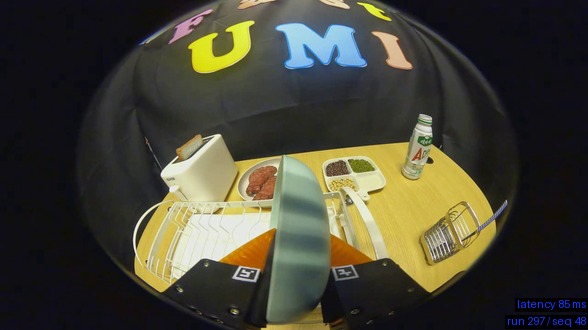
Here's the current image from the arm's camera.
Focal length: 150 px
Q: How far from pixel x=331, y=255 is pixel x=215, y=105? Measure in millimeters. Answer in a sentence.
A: The distance separating pixel x=215, y=105 and pixel x=331, y=255 is roughly 652 millimetres.
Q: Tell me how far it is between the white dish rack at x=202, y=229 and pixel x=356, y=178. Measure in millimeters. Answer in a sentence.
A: The distance of the white dish rack at x=202, y=229 from pixel x=356, y=178 is about 411 millimetres.
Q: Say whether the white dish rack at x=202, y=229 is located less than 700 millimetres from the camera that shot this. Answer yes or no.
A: yes
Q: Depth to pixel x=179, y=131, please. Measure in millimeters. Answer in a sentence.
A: The depth of pixel x=179, y=131 is 515 millimetres.
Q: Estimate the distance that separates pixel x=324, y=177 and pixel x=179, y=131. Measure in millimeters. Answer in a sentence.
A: Pixel x=324, y=177 and pixel x=179, y=131 are 675 millimetres apart.
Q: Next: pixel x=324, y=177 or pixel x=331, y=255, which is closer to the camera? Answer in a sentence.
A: Of pixel x=324, y=177 and pixel x=331, y=255, the lower depth value goes to pixel x=331, y=255.
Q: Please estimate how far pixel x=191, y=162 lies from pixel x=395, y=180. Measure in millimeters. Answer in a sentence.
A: As the crow flies, pixel x=191, y=162 to pixel x=395, y=180 is 502 millimetres.
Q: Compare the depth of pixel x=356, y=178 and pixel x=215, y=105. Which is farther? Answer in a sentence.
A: Checking pixel x=356, y=178 against pixel x=215, y=105, the farther from the camera turns out to be pixel x=215, y=105.
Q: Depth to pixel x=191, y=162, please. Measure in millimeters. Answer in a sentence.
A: The distance from the camera to pixel x=191, y=162 is 257 millimetres.
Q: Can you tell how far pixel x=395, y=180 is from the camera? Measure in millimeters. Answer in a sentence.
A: The range from the camera to pixel x=395, y=180 is 353 millimetres.
